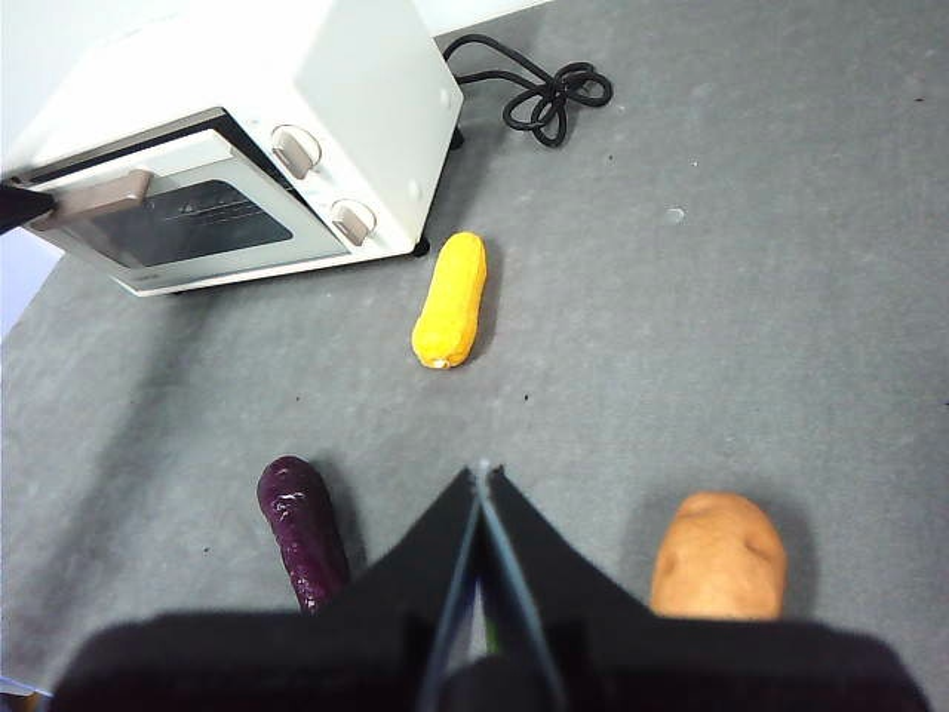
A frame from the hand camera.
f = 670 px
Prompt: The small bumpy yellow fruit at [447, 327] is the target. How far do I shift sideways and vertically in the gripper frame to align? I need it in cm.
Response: 2.8 centimeters left and 8.8 centimeters down

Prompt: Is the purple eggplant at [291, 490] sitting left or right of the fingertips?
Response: Left

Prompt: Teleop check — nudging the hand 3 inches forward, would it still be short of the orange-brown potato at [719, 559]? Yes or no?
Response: Yes

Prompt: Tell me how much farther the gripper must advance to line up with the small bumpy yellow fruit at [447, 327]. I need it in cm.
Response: 35.2 centimeters

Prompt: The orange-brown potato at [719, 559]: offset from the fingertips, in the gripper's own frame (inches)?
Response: 4.2 inches right, 4.9 inches down and 5.3 inches forward

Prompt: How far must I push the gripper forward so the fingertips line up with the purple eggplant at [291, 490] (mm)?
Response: 286 millimeters

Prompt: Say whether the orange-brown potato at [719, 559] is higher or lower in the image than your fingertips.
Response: Lower

